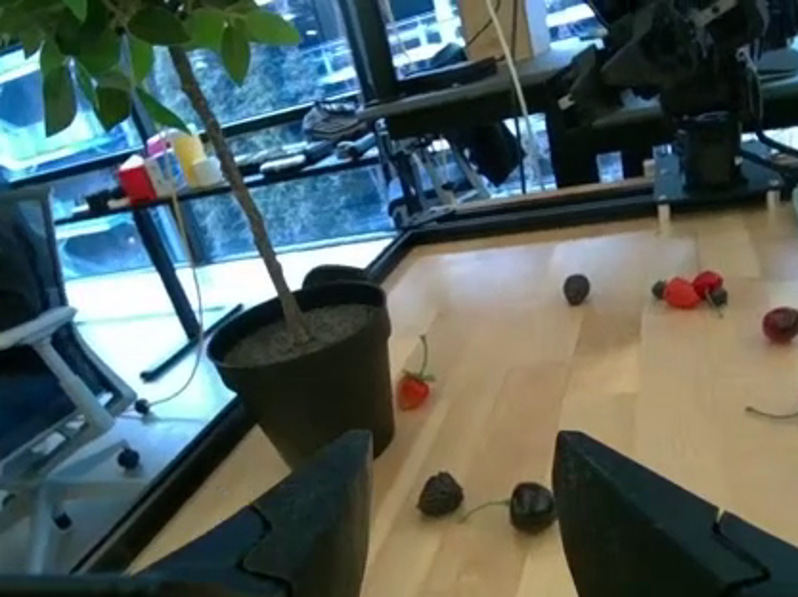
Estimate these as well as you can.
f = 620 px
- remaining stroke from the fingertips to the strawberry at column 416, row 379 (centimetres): 33.0
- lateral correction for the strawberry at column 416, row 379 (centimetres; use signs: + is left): +0.8
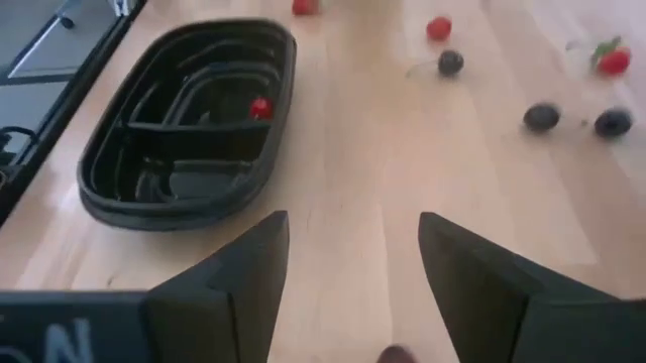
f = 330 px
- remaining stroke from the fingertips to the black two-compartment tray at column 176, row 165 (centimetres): 18.6
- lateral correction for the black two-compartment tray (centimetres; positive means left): +14.5
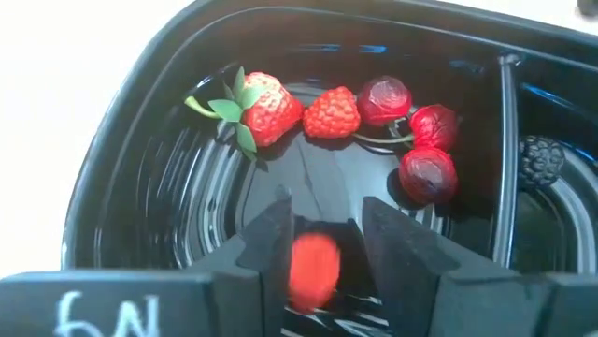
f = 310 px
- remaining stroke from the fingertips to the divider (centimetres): 0.6
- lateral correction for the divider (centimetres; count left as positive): -6.7
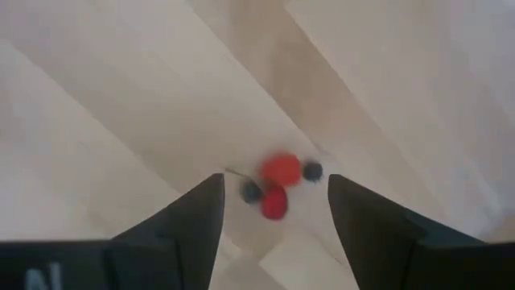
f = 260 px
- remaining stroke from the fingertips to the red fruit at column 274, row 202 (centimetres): 6.1
